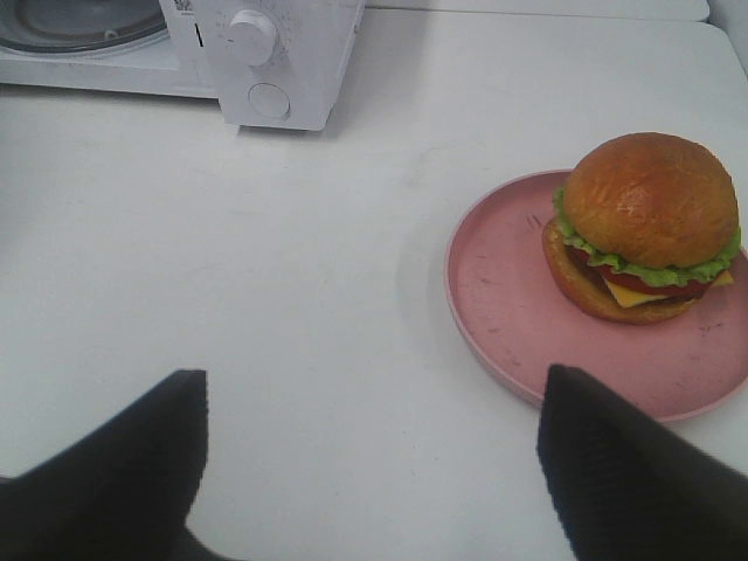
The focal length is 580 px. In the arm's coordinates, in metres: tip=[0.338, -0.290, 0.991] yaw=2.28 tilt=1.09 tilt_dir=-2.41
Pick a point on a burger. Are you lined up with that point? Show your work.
Burger: pixel (648, 227)
Where the gripper would land if it went straight down: below the picture
Gap right in the picture ≈ 0.158 m
Gap up in the picture ≈ 0.182 m
Picture right, in the arm's axes = (cos(yaw), sin(yaw)) = (cos(2.28), sin(2.28)) = (-0.651, 0.759)
Picture up, in the arm's axes = (-sin(yaw), cos(yaw)) = (-0.759, -0.651)
Move = gap right × picture right + gap up × picture up = 0.158 × (-0.651, 0.759) + 0.182 × (-0.759, -0.651) = (-0.241, 0.001) m
Target = tip + move = (0.338, -0.290) + (-0.241, 0.001) = (0.097, -0.289) m
Length of the move = √((-0.241)² + 0.001²) = 0.241 m
Lined up (within 0.02 m)? 0.241 ≥ 0.02, so no
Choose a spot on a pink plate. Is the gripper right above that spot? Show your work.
Pink plate: pixel (527, 305)
Where the gripper would land if it went straight down: below the picture
Gap right in the picture ≈ 0.107 m
Gap up in the picture ≈ 0.194 m
Picture right, in the arm's axes = (cos(yaw), sin(yaw)) = (cos(2.28), sin(2.28)) = (-0.651, 0.759)
Picture up, in the arm's axes = (-sin(yaw), cos(yaw)) = (-0.759, -0.651)
Move = gap right × picture right + gap up × picture up = 0.107 × (-0.651, 0.759) + 0.194 × (-0.759, -0.651) = (-0.217, -0.045) m
Target = tip + move = (0.338, -0.290) + (-0.217, -0.045) = (0.121, -0.335) m
Length of the move = √((-0.217)² + (-0.045)²) = 0.222 m
Lined up (within 0.02 m)? 0.222 ≥ 0.02, so no
